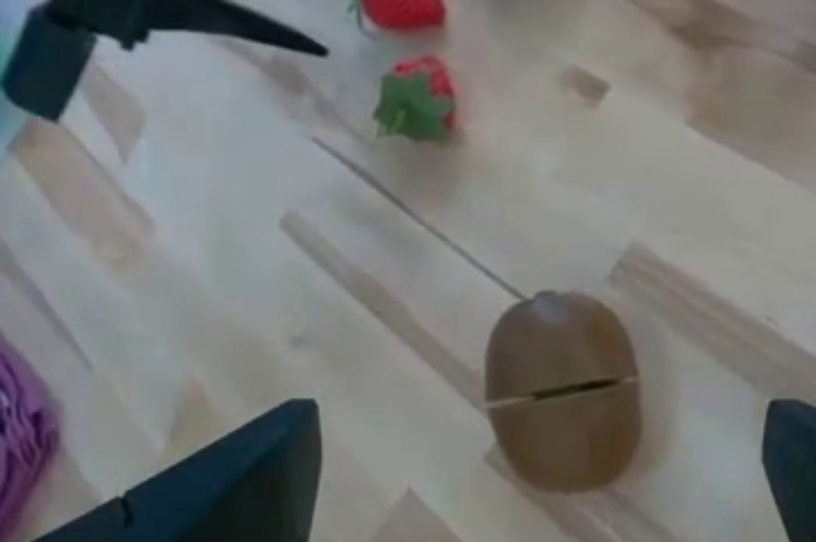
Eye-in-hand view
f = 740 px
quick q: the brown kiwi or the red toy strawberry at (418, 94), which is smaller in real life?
red toy strawberry
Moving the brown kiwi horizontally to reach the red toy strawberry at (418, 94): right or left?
left
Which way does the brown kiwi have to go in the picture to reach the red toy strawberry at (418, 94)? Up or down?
up
